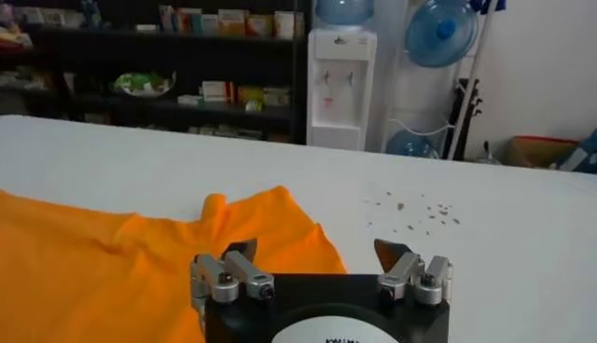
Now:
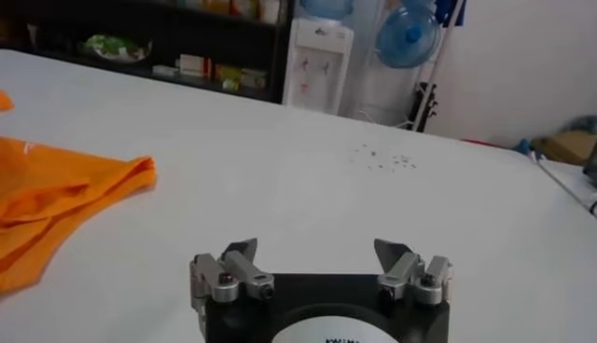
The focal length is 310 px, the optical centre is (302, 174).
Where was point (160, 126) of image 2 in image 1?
[142, 197]
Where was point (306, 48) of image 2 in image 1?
[326, 61]
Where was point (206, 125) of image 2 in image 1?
[195, 188]
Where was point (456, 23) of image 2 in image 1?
[497, 8]
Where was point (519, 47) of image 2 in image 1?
[580, 21]
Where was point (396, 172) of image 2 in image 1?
[434, 236]
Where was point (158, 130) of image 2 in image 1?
[138, 203]
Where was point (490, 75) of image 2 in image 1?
[544, 59]
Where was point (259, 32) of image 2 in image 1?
[277, 49]
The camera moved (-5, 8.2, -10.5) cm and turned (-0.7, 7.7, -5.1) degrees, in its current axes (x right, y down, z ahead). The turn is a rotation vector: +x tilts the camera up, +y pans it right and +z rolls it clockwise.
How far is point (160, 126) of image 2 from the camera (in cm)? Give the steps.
Same point in image 1: (142, 197)
Lens distortion: small
Corrected for the turn = (142, 197) rotated by (0.7, -7.7, 5.1) degrees = (84, 178)
Parallax in x = 84 − 160 = -76 px
Pixels from centre = 84 − 302 = -218 px
Depth = (focal length × move right − pixels from centre × move ahead) ÷ parallax = (310 × (-5) − (-218) × (-10.5)) ÷ (-76) = (-1550 − 2289) ÷ (-76) = -3839 ÷ (-76) = 50.5 cm
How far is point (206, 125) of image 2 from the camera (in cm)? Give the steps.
Same point in image 1: (195, 188)
Lens distortion: small
Corrected for the turn = (195, 188) rotated by (0.7, -7.7, 5.1) degrees = (145, 173)
Parallax in x = 145 − 206 = -61 px
Pixels from centre = 145 − 302 = -157 px
Depth = (focal length × move right − pixels from centre × move ahead) ÷ parallax = (310 × (-5) − (-157) × (-10.5)) ÷ (-61) = (-1550 − 1648.5) ÷ (-61) = -3198.5 ÷ (-61) = 52.4 cm
